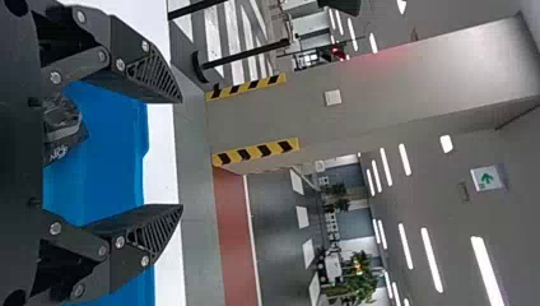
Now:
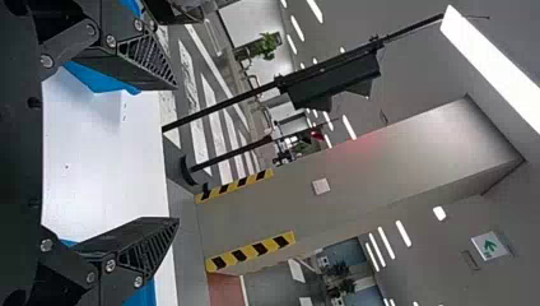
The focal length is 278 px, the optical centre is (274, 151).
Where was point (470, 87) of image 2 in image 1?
[527, 4]
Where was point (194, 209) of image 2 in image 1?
[203, 107]
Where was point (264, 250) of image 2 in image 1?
[268, 152]
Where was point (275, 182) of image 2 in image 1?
[287, 89]
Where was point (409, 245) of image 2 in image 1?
[408, 174]
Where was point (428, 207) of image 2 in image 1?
[437, 134]
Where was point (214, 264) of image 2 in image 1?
[220, 159]
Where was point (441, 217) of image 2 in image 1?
[447, 149]
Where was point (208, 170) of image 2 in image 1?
[220, 69]
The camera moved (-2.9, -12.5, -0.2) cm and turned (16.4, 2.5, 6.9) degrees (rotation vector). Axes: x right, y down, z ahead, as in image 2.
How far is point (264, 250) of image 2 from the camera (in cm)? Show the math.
Same point in image 1: (268, 152)
Lens distortion: small
Corrected for the turn = (268, 152) rotated by (-16.4, -2.5, -6.9) degrees = (260, 235)
Shift in y = 235 − 250 = -15 px
Pixels from centre = 235 − 151 = 84 px
Depth = (focal length × move down − pixels from centre × move ahead) ÷ shift = (278 × (-12.5) − 84 × (-0.2)) ÷ (-15) = (-3475 − (-16.8)) ÷ (-15) = -3458.2 ÷ (-15) = 230.5 cm
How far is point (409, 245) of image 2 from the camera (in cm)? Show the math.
Same point in image 1: (408, 174)
Lens distortion: small
Corrected for the turn = (408, 174) rotated by (-16.4, -2.5, -6.9) degrees = (407, 240)
Shift in y = 240 − 245 = -5 px, too small to triangulate
Depth by eye ≈ 580.5 cm
